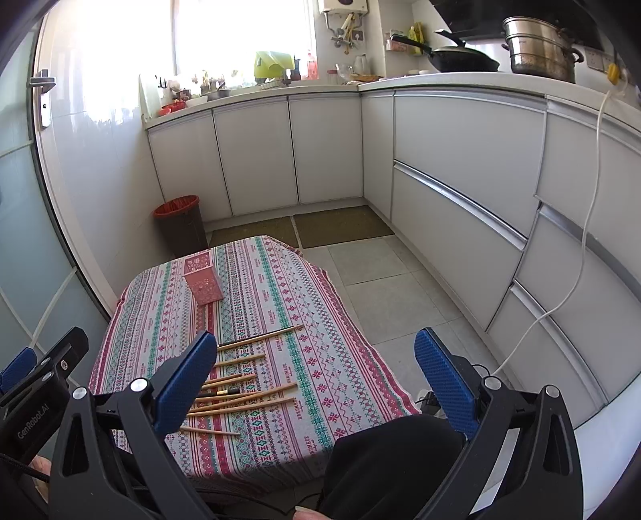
The estimated depth of the surface at (146,94) from the camera is 87.9 centimetres.
The distance from the camera to the surface at (127,378) is 37.7 centimetres.
The estimated distance from the surface at (227,434) to the surface at (507,238) is 73.0 centimetres.
In the comparison between the surface at (259,56) and the surface at (319,439), the closer to the camera is the surface at (319,439).
The surface at (323,175) is at a depth of 139.1 centimetres.
As the crow flies, the surface at (259,56) to the surface at (146,94) is 73.1 centimetres.
